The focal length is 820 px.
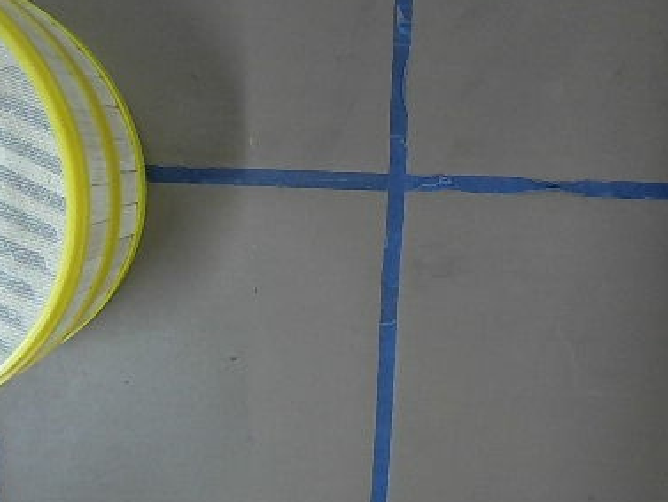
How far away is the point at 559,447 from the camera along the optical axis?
1.652 feet

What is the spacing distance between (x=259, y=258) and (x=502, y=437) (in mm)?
186

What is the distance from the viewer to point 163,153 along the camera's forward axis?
487 mm

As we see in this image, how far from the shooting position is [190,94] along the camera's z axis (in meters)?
0.48

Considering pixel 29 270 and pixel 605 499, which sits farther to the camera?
pixel 605 499

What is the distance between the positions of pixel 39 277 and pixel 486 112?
0.26 metres

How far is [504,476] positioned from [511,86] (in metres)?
0.24

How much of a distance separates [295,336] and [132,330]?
9.9 centimetres

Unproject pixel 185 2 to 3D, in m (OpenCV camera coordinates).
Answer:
(-0.084, -0.139, 0.478)

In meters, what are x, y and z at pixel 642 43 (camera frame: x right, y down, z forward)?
(0.174, -0.117, 0.476)

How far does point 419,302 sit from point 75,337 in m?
0.21

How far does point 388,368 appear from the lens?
1.638 ft

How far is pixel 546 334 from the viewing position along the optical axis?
49.5cm

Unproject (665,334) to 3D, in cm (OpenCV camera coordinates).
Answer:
(20.0, 5.0, 49.4)

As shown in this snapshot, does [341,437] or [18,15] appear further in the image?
[341,437]

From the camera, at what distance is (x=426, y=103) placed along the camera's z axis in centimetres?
48.2

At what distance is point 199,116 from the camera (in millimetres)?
485

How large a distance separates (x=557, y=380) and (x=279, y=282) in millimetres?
180

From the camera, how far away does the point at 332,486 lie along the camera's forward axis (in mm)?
508

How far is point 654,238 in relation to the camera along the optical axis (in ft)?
1.60

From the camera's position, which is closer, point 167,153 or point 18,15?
point 18,15
